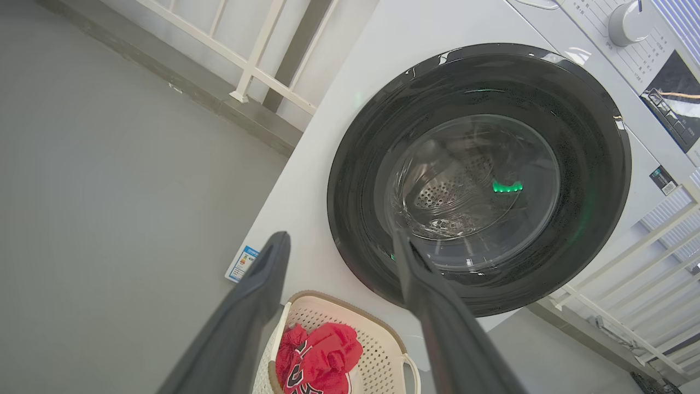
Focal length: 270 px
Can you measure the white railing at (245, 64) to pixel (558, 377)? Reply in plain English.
Straight-line distance, the white railing at (245, 64) to pixel (558, 377): 182.3 cm.
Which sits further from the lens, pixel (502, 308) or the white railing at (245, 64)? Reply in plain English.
Looking at the white railing at (245, 64) and pixel (502, 308), the one further back is the white railing at (245, 64).
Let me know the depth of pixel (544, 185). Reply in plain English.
Pixel (544, 185) has a depth from the camera of 44.9 cm.
